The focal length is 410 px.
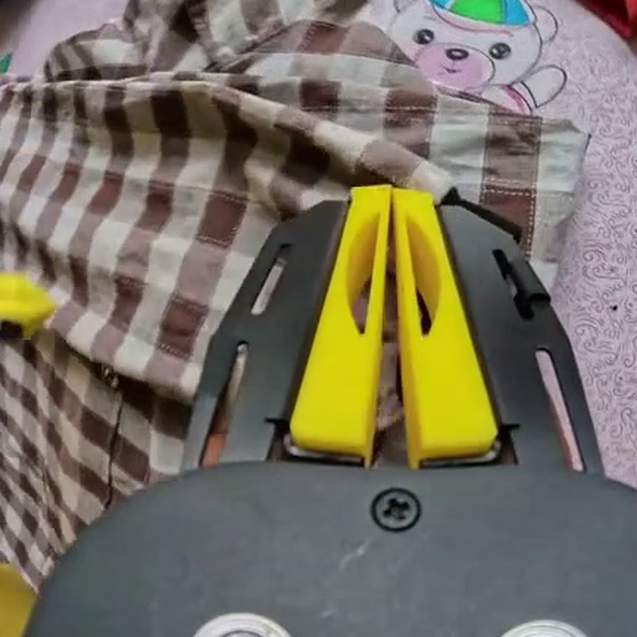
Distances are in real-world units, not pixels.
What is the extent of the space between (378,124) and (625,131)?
13.8 cm

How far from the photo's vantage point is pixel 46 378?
13.55 inches

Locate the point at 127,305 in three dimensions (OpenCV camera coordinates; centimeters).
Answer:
(-12.7, -0.3, 26.5)

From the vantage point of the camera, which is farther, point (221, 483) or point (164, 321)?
point (164, 321)

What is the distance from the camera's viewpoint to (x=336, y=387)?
73mm

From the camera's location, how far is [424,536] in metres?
0.050

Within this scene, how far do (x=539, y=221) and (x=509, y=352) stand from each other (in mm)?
121

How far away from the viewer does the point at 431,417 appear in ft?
0.223

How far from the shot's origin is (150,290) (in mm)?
254

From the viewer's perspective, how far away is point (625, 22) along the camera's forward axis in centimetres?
14.5

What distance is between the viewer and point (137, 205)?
266 mm

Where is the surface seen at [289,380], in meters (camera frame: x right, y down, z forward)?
(-0.005, 0.011, 0.074)

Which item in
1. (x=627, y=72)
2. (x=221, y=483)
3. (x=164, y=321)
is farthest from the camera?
(x=164, y=321)

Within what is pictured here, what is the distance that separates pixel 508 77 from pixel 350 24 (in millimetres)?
106

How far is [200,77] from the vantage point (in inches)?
9.17

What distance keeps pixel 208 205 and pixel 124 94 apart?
0.113 metres

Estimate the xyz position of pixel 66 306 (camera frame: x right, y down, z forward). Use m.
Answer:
(-0.193, 0.003, 0.294)

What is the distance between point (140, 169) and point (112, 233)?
48 millimetres

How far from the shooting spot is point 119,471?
305 mm

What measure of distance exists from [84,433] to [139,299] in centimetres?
13.9

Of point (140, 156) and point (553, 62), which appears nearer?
point (553, 62)

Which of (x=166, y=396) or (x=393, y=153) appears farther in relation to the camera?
(x=166, y=396)

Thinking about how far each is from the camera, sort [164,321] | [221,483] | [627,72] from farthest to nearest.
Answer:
[164,321] > [627,72] > [221,483]
